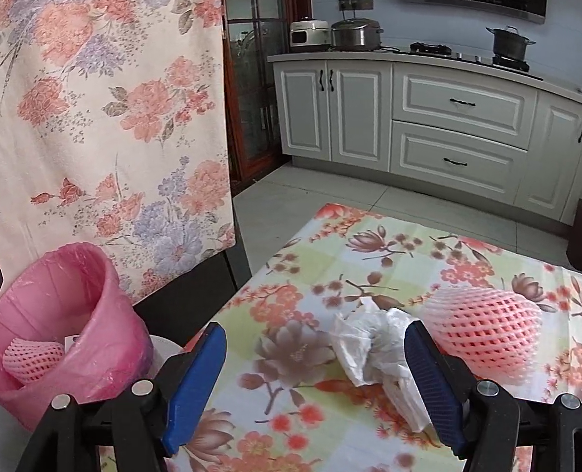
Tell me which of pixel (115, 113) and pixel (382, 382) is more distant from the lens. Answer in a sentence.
That would be pixel (115, 113).
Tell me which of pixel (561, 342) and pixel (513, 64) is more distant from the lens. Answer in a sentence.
That would be pixel (513, 64).
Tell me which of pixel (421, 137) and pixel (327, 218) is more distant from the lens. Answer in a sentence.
That would be pixel (421, 137).
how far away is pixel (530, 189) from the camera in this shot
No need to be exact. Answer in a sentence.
It's roughly 119 centimeters from the lens.
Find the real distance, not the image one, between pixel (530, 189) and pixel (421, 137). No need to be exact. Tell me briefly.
roughly 66 centimeters
